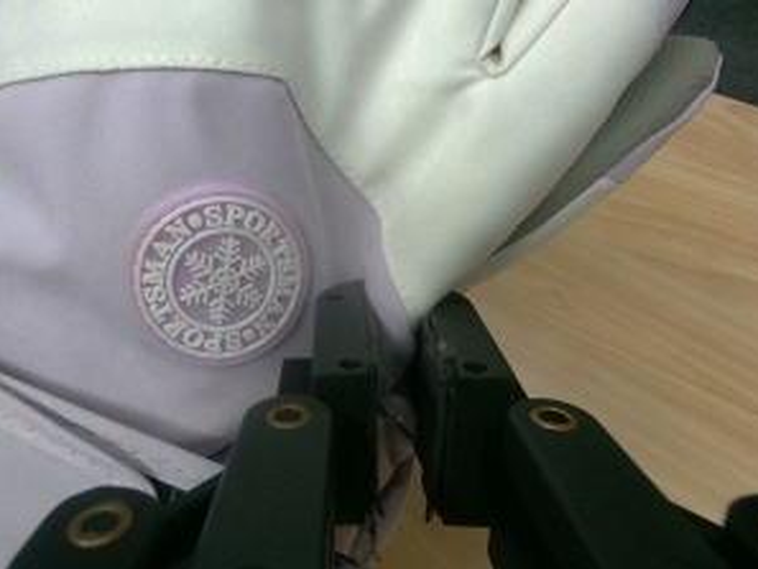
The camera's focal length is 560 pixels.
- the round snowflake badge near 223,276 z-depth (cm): 9.0
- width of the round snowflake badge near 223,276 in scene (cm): 2.7
